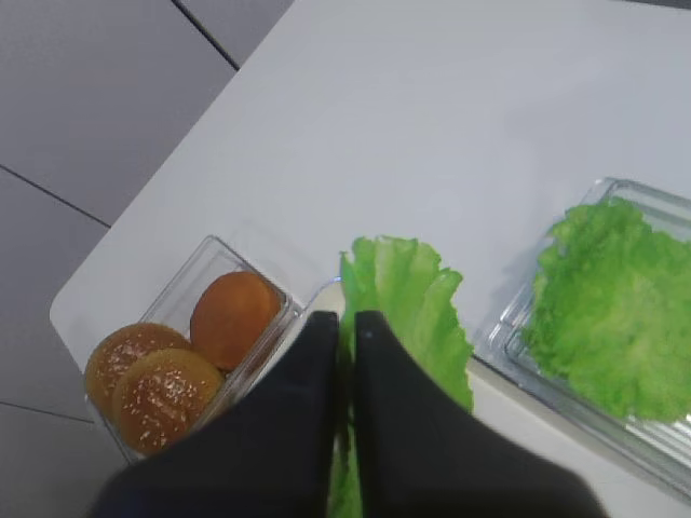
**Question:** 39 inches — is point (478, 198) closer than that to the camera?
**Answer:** yes

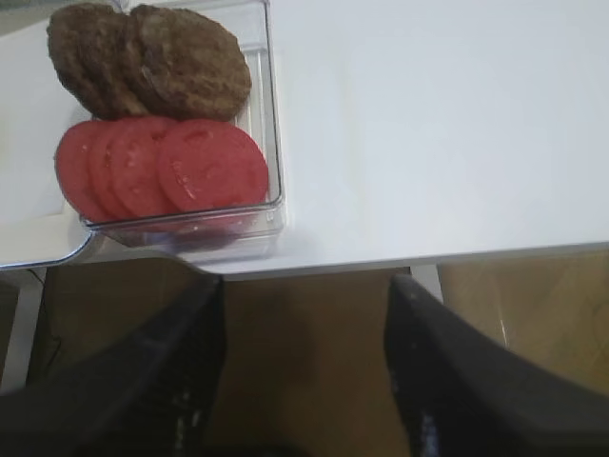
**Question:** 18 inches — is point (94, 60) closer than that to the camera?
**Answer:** yes

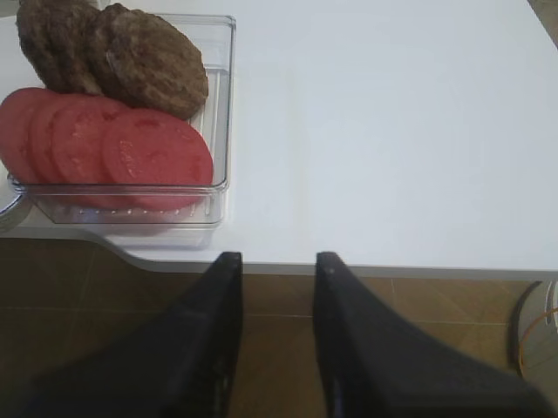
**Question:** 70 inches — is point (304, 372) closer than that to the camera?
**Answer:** yes

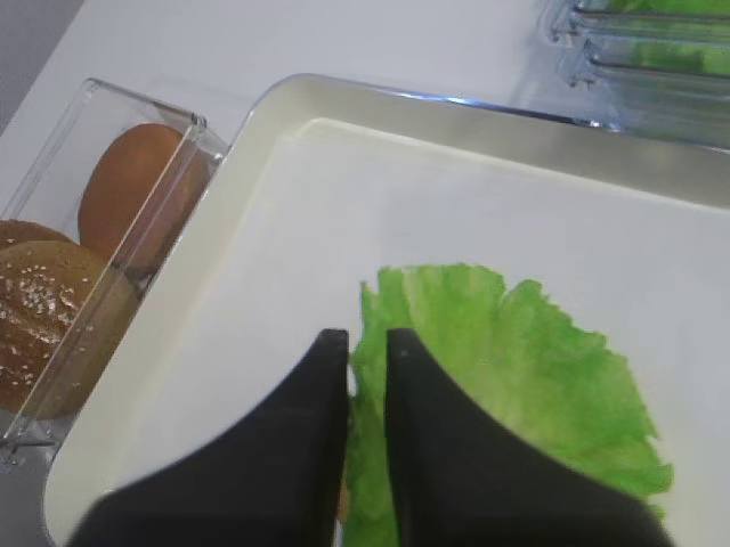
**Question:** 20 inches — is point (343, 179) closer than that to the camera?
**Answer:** yes

